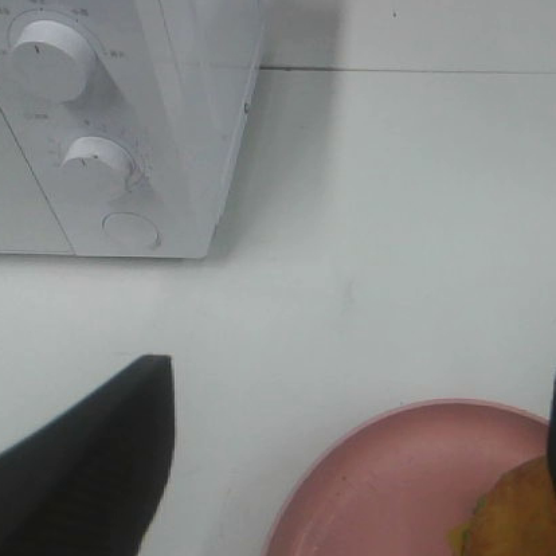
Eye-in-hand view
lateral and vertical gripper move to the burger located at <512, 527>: right by 6.1 cm / down by 14.1 cm
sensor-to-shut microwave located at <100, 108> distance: 36.7 cm
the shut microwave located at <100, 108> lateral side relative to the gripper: left
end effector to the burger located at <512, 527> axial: 11.3 cm
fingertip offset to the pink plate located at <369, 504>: right by 0.5 cm / down by 19.6 cm / forward by 18.5 cm
